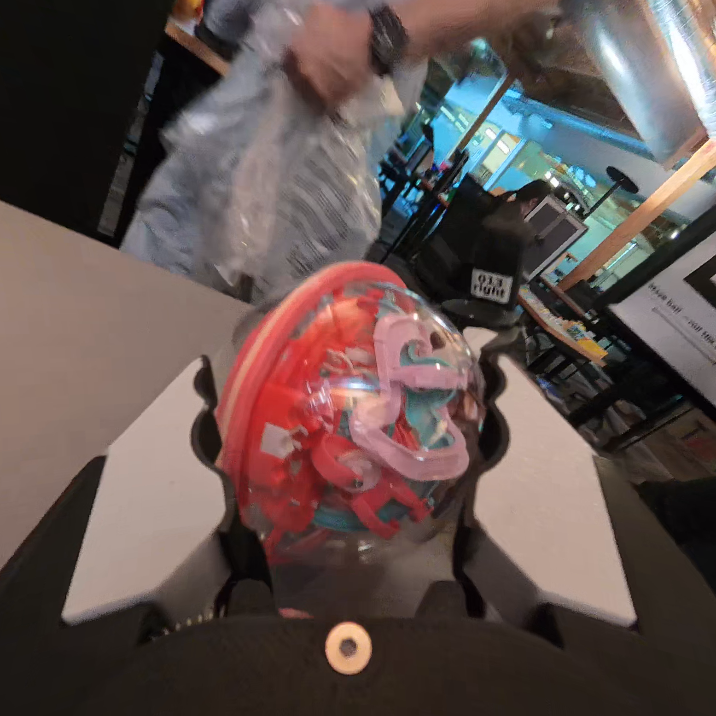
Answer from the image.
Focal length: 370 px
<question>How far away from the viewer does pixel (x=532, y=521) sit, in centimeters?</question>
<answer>6.8 cm</answer>
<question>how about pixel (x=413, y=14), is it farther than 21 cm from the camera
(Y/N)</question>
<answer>Y</answer>
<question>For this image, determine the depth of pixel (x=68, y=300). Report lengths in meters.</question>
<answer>0.281 m</answer>
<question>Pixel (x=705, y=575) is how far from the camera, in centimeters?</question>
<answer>30.7 cm</answer>
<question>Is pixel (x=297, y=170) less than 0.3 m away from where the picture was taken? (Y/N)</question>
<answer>N</answer>
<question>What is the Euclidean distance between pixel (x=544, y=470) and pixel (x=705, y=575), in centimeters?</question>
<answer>38.0 cm</answer>
